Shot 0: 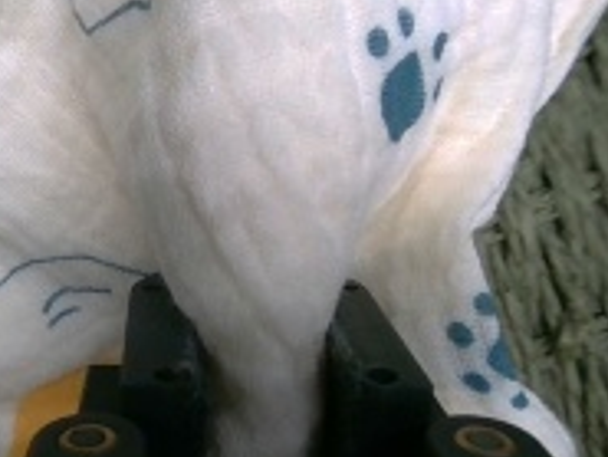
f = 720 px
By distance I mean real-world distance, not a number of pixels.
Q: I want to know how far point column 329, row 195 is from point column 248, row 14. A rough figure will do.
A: 2 cm.
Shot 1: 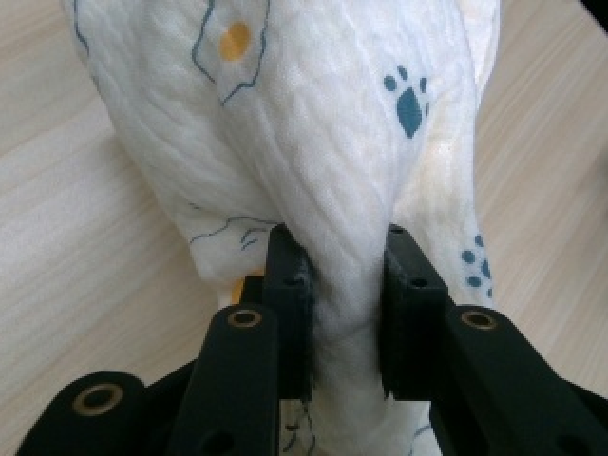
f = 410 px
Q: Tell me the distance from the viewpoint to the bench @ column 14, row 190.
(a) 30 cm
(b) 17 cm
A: b
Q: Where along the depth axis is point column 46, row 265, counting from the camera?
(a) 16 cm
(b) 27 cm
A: a
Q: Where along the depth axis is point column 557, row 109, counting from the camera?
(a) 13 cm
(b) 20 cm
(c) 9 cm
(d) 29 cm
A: d
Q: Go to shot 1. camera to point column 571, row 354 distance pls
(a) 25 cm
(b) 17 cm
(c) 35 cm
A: a
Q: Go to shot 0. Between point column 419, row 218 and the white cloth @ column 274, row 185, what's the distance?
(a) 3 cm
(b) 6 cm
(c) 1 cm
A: a
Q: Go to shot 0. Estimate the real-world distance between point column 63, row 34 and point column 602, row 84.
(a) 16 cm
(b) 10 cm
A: b
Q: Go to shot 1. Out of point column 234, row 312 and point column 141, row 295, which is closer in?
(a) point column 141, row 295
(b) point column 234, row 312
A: b
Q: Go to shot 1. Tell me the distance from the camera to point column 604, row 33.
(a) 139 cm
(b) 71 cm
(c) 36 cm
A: c
